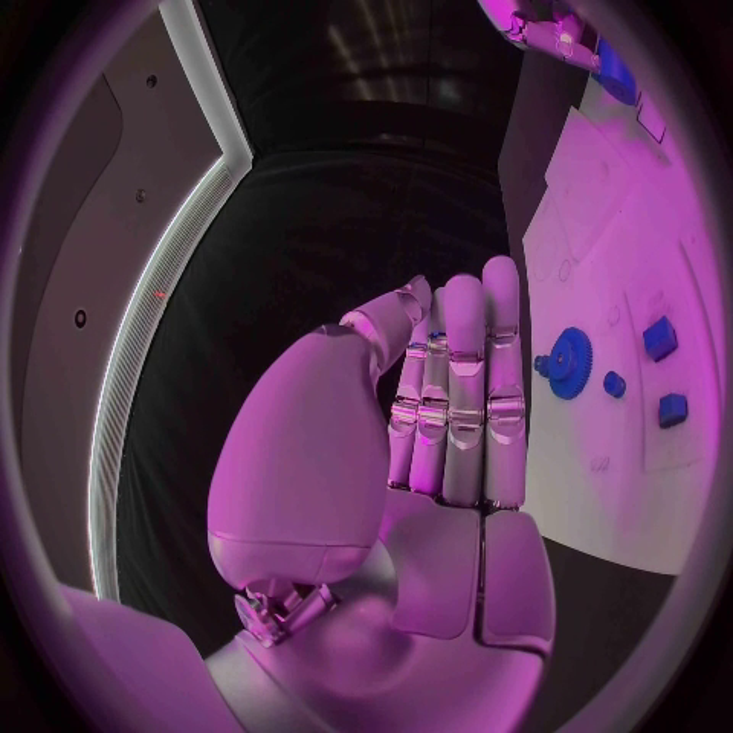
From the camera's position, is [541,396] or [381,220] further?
[381,220]

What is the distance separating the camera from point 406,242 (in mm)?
698

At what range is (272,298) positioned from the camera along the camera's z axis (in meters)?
0.691

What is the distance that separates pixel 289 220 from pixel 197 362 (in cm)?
62.2

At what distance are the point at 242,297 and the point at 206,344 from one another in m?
0.212

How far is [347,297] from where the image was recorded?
66.5cm

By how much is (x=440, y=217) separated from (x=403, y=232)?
0.169 metres

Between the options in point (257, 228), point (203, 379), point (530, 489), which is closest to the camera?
point (530, 489)

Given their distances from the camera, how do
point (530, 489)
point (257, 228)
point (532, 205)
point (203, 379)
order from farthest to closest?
1. point (257, 228)
2. point (203, 379)
3. point (532, 205)
4. point (530, 489)

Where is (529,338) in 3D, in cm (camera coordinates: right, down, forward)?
(24.1, -3.0, 25.4)

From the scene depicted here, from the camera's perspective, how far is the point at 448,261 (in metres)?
0.662

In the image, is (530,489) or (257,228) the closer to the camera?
(530,489)

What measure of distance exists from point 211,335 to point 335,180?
0.790m

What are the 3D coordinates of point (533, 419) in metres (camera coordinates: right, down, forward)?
(0.209, 0.057, 0.208)

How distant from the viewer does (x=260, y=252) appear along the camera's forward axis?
761 millimetres

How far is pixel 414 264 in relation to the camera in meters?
0.672

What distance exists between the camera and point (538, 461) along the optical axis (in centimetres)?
17.8

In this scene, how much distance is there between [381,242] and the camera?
710mm

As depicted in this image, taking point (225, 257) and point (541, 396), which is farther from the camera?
point (225, 257)

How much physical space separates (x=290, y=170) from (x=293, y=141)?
0.302 metres

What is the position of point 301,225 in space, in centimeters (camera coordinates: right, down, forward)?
(-29.0, -47.2, 77.7)

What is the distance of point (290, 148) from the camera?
102.5cm

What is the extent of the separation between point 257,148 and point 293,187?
0.683 metres
